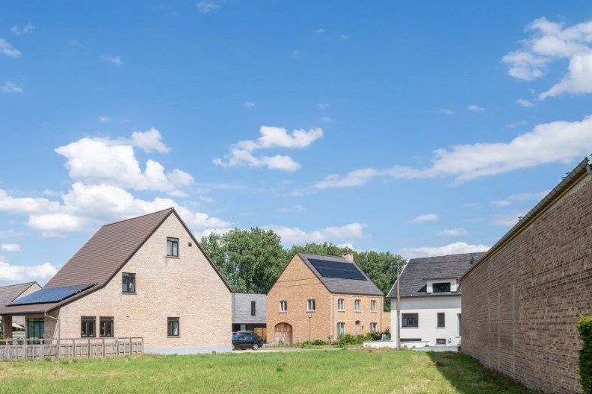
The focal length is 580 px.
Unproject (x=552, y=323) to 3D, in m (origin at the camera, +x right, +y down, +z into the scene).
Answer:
(5.29, 2.74, 12.90)

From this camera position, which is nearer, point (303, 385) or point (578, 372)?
point (578, 372)

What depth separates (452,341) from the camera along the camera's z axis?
146ft

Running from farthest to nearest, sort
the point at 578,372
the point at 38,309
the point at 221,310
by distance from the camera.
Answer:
the point at 221,310
the point at 38,309
the point at 578,372

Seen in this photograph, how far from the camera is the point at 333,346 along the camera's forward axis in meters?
45.9

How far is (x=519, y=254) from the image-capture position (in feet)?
53.9

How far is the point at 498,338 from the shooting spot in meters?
19.1

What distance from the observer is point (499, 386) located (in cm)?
1509

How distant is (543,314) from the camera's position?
44.9 ft

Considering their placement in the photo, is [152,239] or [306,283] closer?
[152,239]

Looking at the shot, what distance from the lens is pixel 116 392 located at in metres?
12.6

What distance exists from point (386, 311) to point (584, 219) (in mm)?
54613

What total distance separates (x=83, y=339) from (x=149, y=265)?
20.3 feet

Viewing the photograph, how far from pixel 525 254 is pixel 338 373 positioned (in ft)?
21.4

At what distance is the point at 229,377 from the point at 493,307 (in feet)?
31.1

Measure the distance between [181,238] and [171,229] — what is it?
3.16 feet

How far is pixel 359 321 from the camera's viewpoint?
52.6 meters

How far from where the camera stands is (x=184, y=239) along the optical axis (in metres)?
35.3

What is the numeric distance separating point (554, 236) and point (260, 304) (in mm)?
49824

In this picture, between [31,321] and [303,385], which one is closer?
[303,385]

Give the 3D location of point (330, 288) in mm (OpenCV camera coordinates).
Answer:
(2713, 8080, 50253)

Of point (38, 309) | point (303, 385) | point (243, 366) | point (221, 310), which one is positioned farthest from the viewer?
point (221, 310)

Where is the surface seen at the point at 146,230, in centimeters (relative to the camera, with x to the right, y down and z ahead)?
(-897, 204, 3347)
